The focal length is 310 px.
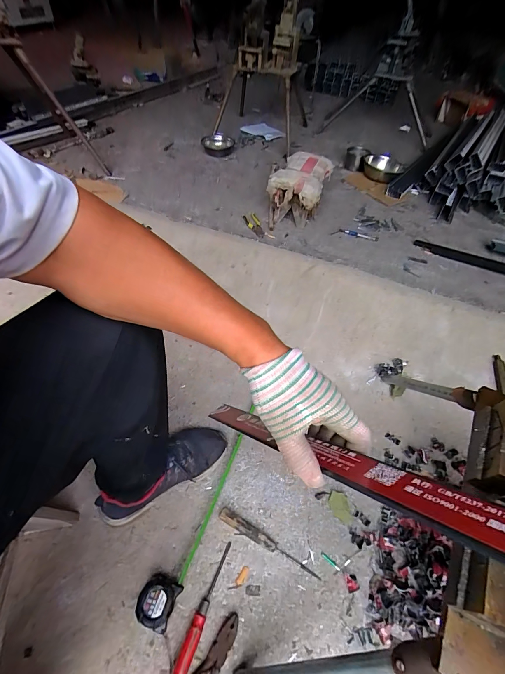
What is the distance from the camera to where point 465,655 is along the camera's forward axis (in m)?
0.309

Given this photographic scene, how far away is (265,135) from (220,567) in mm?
2523

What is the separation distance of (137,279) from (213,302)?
0.230 feet

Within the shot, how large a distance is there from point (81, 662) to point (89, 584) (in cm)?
10.3

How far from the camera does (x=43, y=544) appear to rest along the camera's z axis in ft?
2.005

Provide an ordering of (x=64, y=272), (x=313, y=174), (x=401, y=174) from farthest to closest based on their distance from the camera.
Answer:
(x=401, y=174) > (x=313, y=174) > (x=64, y=272)

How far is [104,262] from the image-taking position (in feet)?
0.875

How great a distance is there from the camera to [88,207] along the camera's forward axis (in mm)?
267

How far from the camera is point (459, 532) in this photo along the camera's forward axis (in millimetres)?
191

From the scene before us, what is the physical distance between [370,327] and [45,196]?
90.8 cm

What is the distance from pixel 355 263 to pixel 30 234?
1.169 metres

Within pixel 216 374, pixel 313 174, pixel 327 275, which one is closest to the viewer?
pixel 216 374

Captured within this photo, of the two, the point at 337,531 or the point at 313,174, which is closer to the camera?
the point at 337,531

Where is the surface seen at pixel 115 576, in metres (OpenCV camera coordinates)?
(-0.260, 0.456, 0.588)

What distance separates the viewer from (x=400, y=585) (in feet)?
1.939

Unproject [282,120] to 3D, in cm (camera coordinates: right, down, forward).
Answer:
(23.3, -166.4, 237.4)

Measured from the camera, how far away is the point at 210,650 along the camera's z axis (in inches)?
20.65

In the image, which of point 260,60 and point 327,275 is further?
point 260,60

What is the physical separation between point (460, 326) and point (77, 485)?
1147 mm

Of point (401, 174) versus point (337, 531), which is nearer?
point (337, 531)

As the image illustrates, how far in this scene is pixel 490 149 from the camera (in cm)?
154.8

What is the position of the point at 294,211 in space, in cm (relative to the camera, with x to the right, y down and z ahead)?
(18.6, -55.9, 137.4)

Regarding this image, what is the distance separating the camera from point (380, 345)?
93.9 cm
